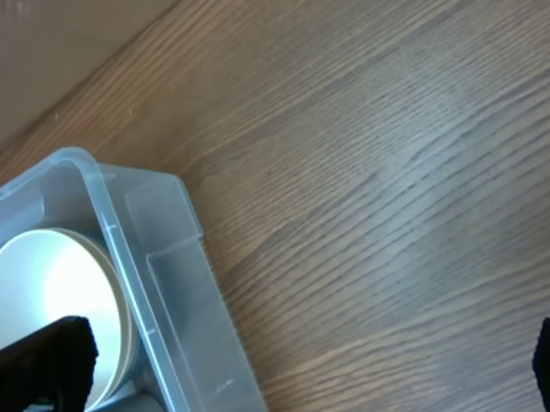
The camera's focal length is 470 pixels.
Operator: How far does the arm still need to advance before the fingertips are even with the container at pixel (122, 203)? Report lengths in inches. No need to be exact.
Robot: Ignoring sideways offset, the container at pixel (122, 203) is ahead of the fingertips along the tool axis by 10 inches.
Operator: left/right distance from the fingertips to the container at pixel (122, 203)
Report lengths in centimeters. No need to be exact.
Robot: The left/right displacement of the container at pixel (122, 203) relative to the tool tip is 15 centimeters to the left.
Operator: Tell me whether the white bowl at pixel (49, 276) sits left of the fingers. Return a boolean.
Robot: True
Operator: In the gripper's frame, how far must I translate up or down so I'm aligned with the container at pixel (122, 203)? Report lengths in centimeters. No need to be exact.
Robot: The TCP, moving up or down in the tool frame to center on the container at pixel (122, 203), needs to go 10 centimeters down.
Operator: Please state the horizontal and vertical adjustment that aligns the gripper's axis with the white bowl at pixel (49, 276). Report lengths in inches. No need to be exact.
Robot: To center the white bowl at pixel (49, 276) on the tool axis, the gripper moves 10 inches to the left and 8 inches down.
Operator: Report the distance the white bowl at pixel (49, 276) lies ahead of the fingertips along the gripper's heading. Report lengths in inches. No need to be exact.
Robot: The remaining forward travel before the fingers are even with the white bowl at pixel (49, 276) is 11 inches.
